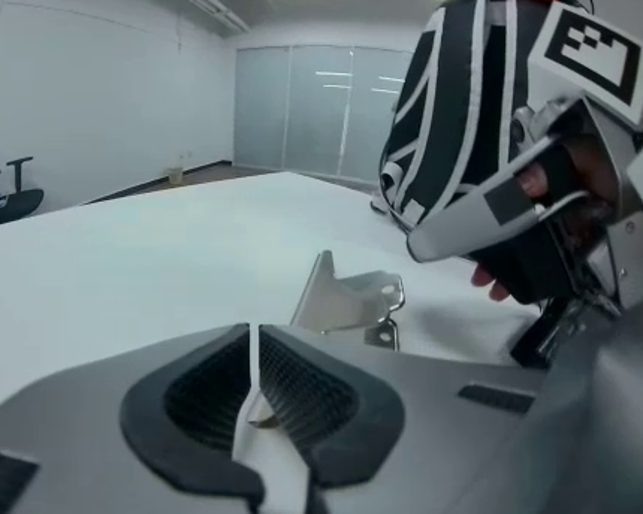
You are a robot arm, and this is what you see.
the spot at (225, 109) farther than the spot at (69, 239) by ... 135 in
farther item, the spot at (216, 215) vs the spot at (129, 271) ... the spot at (216, 215)
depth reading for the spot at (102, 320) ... 5 in
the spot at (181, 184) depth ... 107 in
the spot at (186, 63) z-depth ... 87 in
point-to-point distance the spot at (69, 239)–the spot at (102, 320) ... 7 in
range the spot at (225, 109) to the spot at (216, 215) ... 183 in
